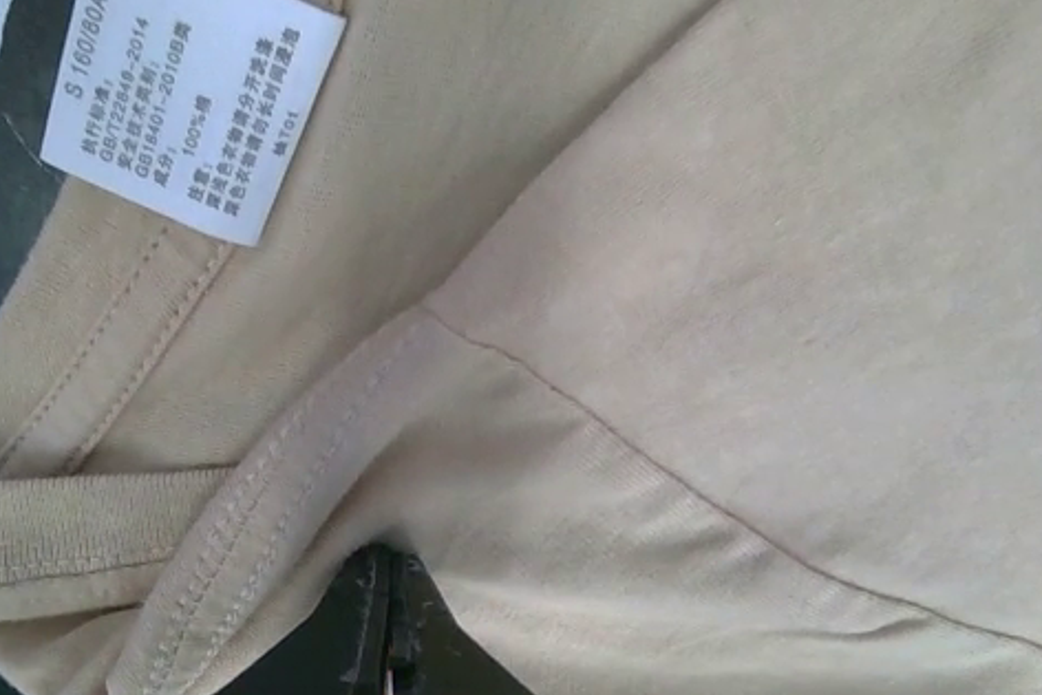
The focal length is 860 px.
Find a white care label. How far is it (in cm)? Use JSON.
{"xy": [190, 73], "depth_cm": 11.1}
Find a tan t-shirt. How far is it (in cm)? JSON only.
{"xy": [731, 426], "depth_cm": 13.6}
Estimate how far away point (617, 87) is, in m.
0.114
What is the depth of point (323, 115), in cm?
11.4
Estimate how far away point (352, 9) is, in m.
0.108
